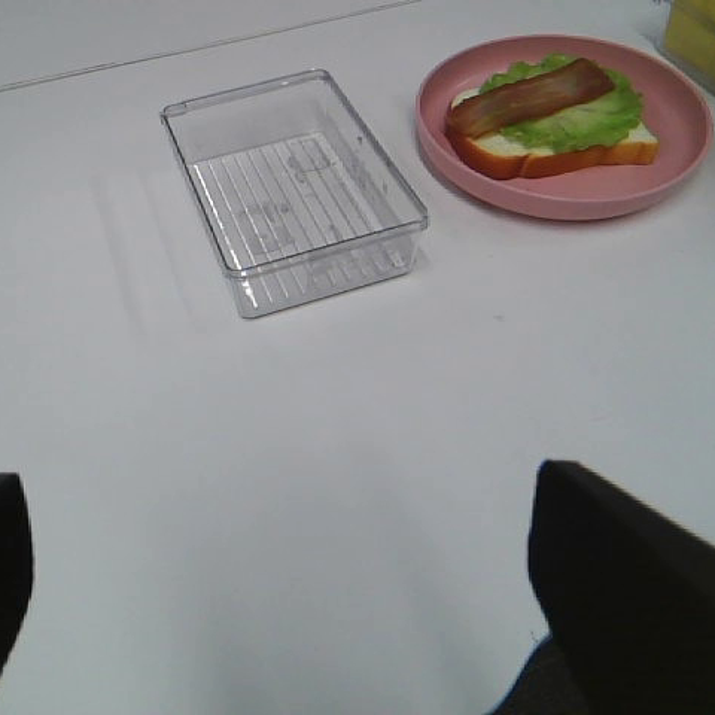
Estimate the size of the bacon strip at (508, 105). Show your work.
Physical size ≈ 12.5 cm
Endpoints: (449, 125), (604, 73)
Size in pixels = √((604 − 449)² + (125 − 73)²) = 163 px
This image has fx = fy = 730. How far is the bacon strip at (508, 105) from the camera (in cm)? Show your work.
Distance from the camera = focal length × physical size ÷ size in pixels = 730 × 12.5 ÷ 163 = 56.0 cm
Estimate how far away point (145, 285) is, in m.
0.497
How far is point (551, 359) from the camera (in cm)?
43.8
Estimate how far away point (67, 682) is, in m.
0.336
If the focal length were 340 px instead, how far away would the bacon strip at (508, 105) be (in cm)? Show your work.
Distance from the camera = focal length × physical size ÷ size in pixels = 340 × 12.5 ÷ 163 = 26.1 cm
